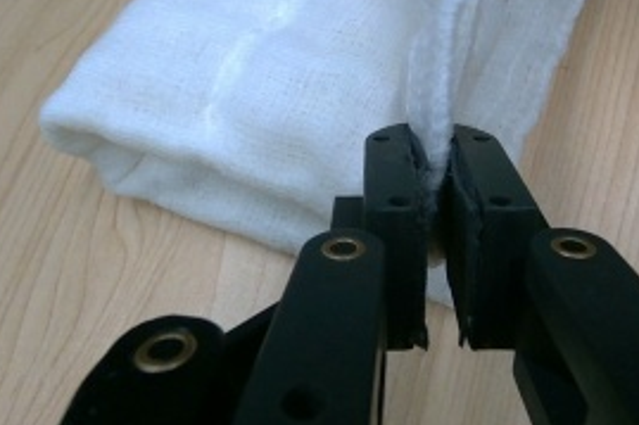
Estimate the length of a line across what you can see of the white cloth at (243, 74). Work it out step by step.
Actual span ≈ 13.5 cm
Opposite edges: (72, 74), (549, 74)
Apparent span = 549 - 72 = 477 px
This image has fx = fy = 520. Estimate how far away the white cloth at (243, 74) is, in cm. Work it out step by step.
Depth = focal length × actual span / apparent span = 520 × 13.5 / 477 = 14.7 cm
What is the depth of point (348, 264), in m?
0.071
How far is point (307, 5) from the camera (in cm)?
14.5
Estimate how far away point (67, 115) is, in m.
0.134
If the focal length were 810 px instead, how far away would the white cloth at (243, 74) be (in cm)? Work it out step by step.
Depth = focal length × actual span / apparent span = 810 × 13.5 / 477 = 22.9 cm
